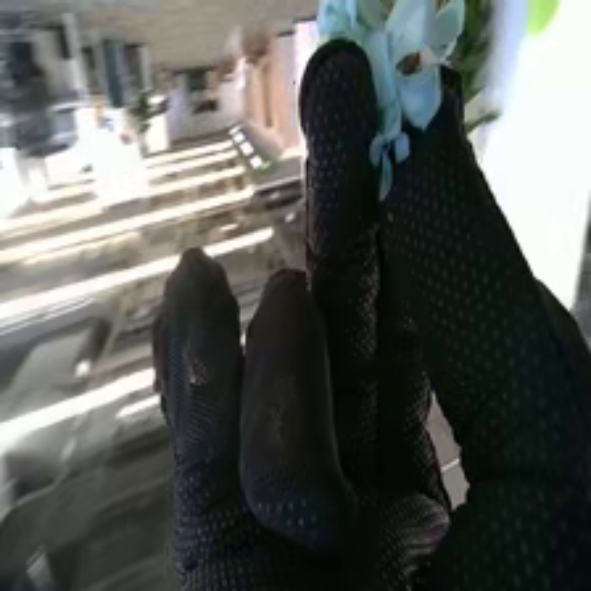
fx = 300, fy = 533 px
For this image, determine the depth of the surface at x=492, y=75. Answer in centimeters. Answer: 208.9 cm
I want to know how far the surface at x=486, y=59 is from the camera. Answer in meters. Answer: 2.092 m
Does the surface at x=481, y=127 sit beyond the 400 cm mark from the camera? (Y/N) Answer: N
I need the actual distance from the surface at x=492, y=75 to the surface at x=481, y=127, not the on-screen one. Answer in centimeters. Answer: 21.7 cm
